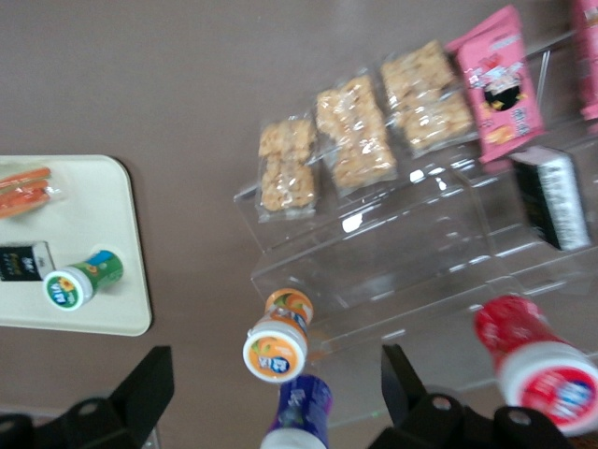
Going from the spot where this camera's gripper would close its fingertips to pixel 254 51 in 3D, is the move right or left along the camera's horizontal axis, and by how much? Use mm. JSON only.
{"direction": "left", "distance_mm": 45}

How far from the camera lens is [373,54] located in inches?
15.20

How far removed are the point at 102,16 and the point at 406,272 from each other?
18.69 inches

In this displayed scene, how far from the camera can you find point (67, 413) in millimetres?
95

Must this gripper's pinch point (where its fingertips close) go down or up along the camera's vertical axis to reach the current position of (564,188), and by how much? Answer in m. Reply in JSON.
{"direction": "up", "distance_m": 0.080}

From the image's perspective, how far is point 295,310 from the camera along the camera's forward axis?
35.2 cm

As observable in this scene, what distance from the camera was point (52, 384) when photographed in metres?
0.602

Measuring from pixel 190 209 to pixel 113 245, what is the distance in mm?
132

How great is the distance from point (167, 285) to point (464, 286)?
0.397 meters

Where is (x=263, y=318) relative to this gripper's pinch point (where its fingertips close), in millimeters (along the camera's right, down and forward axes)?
(-27, 34, 180)

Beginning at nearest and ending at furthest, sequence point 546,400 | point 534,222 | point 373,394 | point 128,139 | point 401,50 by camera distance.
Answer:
point 546,400 → point 534,222 → point 401,50 → point 128,139 → point 373,394

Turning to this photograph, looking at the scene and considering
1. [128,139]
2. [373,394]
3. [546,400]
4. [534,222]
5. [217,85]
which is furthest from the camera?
[373,394]

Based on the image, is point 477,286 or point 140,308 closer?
point 477,286

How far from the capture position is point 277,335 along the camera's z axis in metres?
0.307

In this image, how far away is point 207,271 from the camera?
1.617ft

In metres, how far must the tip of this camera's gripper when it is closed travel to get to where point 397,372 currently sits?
0.058

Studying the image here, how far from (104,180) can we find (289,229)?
25.8cm

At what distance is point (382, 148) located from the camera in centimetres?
36.2

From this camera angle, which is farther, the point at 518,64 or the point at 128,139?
the point at 128,139

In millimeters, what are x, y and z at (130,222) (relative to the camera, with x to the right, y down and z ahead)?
(-234, -4, 486)

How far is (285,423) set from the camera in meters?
0.284

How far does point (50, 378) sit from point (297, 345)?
0.533 meters

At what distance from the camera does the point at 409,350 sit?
0.468 metres

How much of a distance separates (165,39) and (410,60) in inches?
10.95

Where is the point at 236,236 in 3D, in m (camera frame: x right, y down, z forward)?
(-0.086, 0.014, 0.471)

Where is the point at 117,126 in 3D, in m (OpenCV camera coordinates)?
(-0.237, -0.125, 0.455)

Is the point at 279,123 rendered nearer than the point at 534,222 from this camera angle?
No
